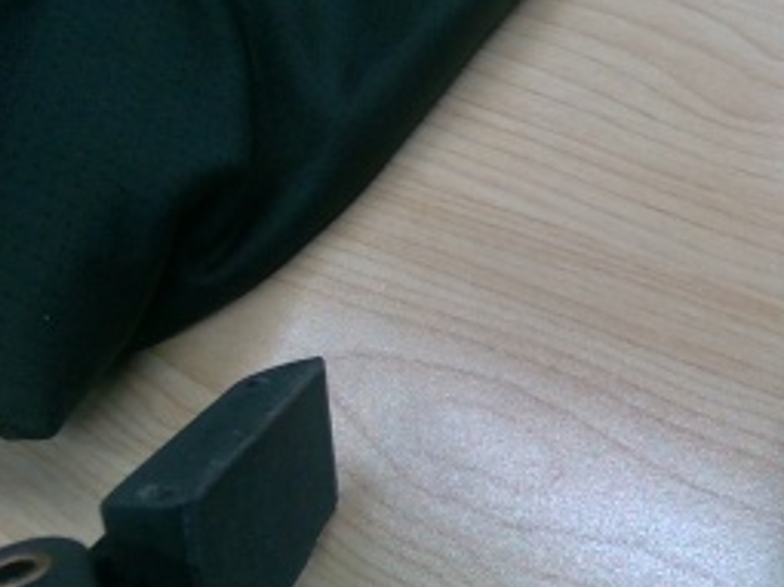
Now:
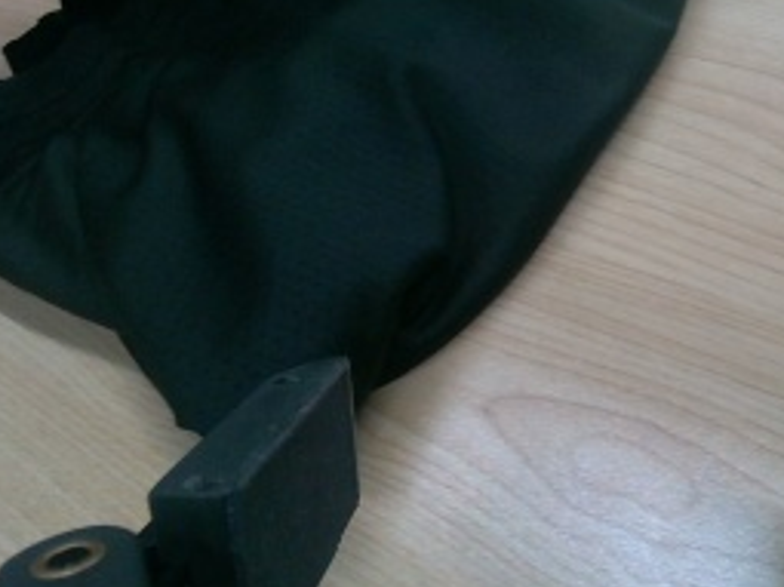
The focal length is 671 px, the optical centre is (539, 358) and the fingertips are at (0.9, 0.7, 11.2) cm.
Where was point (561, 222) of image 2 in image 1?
[413, 152]
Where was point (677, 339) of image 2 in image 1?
[547, 288]
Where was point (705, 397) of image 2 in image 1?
[576, 354]
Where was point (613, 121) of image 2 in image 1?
[475, 37]
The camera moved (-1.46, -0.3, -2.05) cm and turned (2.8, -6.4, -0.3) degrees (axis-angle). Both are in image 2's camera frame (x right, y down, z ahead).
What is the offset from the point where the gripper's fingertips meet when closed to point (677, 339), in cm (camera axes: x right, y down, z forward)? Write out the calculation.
Same point in image 1: (547, 288)
Lens distortion: small
With the camera's turn undone = (547, 288) rotated by (-2.8, 6.4, 0.3) degrees = (622, 321)
Disparity in x = 622 - 677 = -55 px
Pixels from centre = 622 - 539 = 83 px
Depth = (focal length * move right - pixels from centre * move ahead) / disparity = (671 * (-1.46) - 83 * (-2.05)) / (-55) = (-979.66 - (-170.15)) / (-55) = -809.51 / (-55) = 14.7 cm
Right of the camera = (x - centre x) * depth / focal length = (677 - 539) * 14.7 / 671 = 3.0 cm
Down from the camera = (y - centre y) * depth / focal length = (339 - 358) * 14.7 / 671 = -0.4 cm
Offset = (right, down, depth) - fingertips = (3.0, -0.4, 14.7) - (0.9, 0.7, 11.2) = (2.1, -1.1, 3.5) cm
Between the fingers? no
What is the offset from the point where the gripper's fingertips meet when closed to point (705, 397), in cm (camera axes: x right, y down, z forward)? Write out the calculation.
Same point in image 1: (576, 354)
Lens distortion: small
With the camera's turn undone = (576, 354) rotated by (-2.8, 6.4, 0.3) degrees = (652, 387)
Disparity in x = 652 - 705 = -53 px
Pixels from centre = 652 - 539 = 113 px
Depth = (focal length * move right - pixels from centre * move ahead) / disparity = (671 * (-1.46) - 113 * (-2.05)) / (-53) = (-979.66 - (-231.65)) / (-53) = -748.01 / (-53) = 14.1 cm
Right of the camera = (x - centre x) * depth / focal length = (705 - 539) * 14.1 / 671 = 3.5 cm
Down from the camera = (y - centre y) * depth / focal length = (397 - 358) * 14.1 / 671 = 0.8 cm
Offset = (right, down, depth) - fingertips = (3.5, 0.8, 14.1) - (0.9, 0.7, 11.2) = (2.6, 0.1, 2.9) cm
Between the fingers? no
